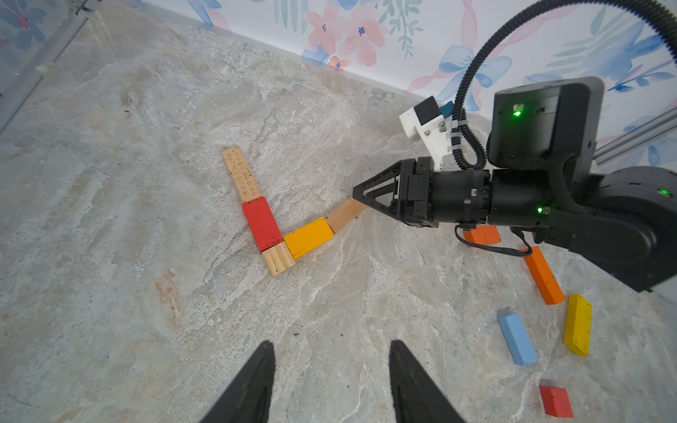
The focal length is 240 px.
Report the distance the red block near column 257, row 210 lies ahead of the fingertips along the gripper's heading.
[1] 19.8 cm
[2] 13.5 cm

1

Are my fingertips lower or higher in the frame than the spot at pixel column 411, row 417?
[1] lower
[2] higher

2

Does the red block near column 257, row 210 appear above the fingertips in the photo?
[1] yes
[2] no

1

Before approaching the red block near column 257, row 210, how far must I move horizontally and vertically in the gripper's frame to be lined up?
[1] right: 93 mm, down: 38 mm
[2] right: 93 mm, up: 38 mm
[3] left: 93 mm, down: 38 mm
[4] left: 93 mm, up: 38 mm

3

